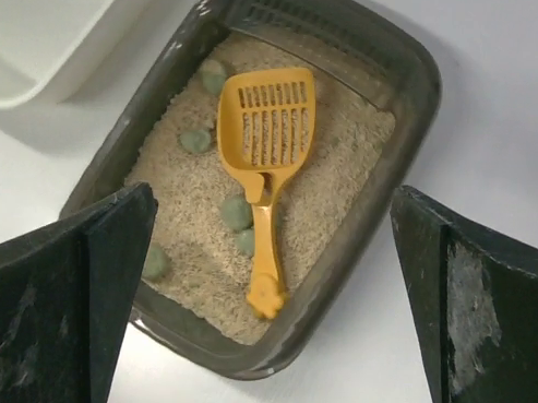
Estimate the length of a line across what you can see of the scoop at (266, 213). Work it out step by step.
True span ~ 24.1 cm
Edge pixels: (266, 70), (266, 318)
Apparent span = 318 - 70 = 248 px
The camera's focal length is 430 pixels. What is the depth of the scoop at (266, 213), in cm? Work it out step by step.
Distance from the camera = focal length * true span / apparent span = 430 * 24.1 / 248 = 41.8 cm
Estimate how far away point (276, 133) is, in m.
0.446
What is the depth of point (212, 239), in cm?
43.7
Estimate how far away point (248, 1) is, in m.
0.414
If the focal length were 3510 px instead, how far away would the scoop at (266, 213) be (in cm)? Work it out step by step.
Distance from the camera = focal length * true span / apparent span = 3510 * 24.1 / 248 = 341.1 cm
